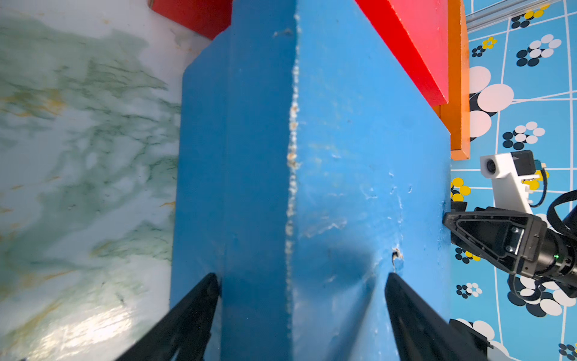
**Question:** Which one is closer up, point (175,263) or the red shoebox at (415,47)?
**Answer:** point (175,263)

**Question:** Say the depth of the orange shoebox at (457,94). Give it in cm. Digits only.
**Answer:** 45.0

**Question:** Who is nearer to the camera, point (422,114) or point (393,63)?
**Answer:** point (393,63)

**Question:** does point (348,171) sit closer to the lens than point (150,170) does
(yes/no)
**Answer:** yes

